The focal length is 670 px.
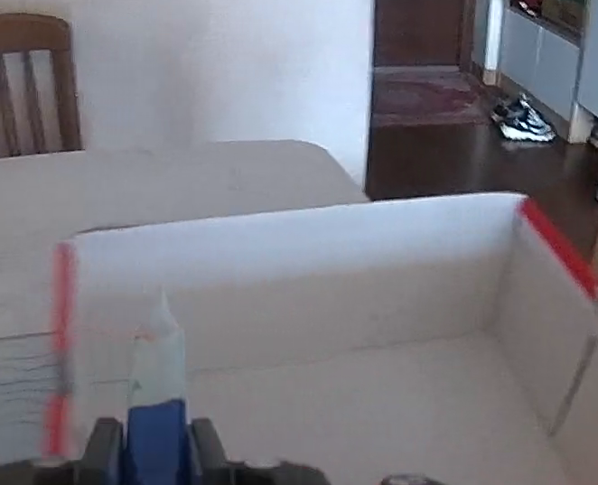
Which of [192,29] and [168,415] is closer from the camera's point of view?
[168,415]

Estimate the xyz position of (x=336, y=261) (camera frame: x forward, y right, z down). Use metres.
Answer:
(0.397, 0.022, 0.011)

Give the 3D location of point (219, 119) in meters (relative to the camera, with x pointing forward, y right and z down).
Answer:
(1.388, -0.163, -0.258)

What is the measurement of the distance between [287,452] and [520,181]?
216.6 centimetres

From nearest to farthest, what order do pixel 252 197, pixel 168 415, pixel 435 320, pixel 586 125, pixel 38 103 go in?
1. pixel 168 415
2. pixel 435 320
3. pixel 252 197
4. pixel 38 103
5. pixel 586 125

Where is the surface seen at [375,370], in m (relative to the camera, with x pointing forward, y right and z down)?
(0.425, 0.050, 0.081)

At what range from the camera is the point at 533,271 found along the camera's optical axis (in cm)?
39.5

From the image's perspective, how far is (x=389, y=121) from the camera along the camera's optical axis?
2665mm

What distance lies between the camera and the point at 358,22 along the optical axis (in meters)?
1.351

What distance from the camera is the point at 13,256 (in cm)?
51.8

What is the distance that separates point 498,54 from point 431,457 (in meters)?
3.002

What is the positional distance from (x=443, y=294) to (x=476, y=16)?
2957 mm

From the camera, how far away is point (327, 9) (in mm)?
1319

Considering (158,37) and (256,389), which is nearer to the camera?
(256,389)

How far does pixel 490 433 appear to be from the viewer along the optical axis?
384mm

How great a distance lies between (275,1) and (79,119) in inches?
17.92

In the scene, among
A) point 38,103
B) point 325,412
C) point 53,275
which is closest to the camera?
point 325,412

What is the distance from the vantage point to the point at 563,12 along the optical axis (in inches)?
97.99

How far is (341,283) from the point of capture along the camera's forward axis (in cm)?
40.6

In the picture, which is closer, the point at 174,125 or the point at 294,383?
the point at 294,383

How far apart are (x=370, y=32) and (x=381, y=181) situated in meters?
0.953

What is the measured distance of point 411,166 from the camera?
2390 millimetres

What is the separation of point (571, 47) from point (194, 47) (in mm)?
1812
